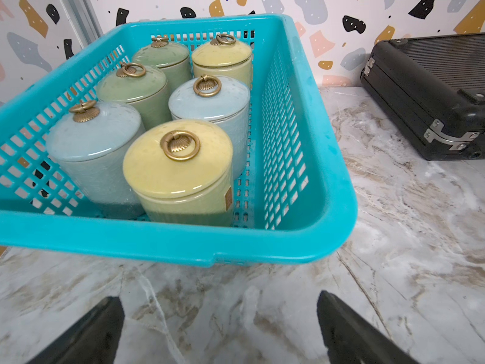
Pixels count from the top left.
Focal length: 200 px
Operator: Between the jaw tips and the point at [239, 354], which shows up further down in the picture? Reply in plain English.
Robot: The point at [239, 354] is further down in the picture.
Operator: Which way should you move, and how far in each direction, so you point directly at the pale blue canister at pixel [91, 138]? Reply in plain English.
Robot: Move the gripper 4.1 inches left and 1.9 inches up.
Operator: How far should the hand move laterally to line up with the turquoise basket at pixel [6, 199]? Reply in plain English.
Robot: I'd say 6.8 inches left.
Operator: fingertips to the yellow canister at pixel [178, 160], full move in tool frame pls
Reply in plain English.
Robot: Using the gripper's own axes, the move from the fingertips to the yellow canister at pixel [178, 160] is 1.1 inches left, 1.7 inches up and 2.5 inches forward.
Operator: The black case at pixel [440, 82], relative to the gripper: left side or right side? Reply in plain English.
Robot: Pretty sure it's right.
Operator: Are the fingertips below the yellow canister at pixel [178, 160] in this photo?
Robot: Yes.
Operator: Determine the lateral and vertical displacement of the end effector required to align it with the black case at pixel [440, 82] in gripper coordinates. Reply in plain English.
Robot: The in-plane displacement from the gripper axis to the black case at pixel [440, 82] amounts to 9.8 inches right and 3.3 inches up.
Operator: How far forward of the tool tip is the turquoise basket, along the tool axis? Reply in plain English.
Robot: I'd say 3.2 inches.
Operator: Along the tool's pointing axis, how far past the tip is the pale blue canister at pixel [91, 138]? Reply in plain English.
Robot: Estimated 3.9 inches.
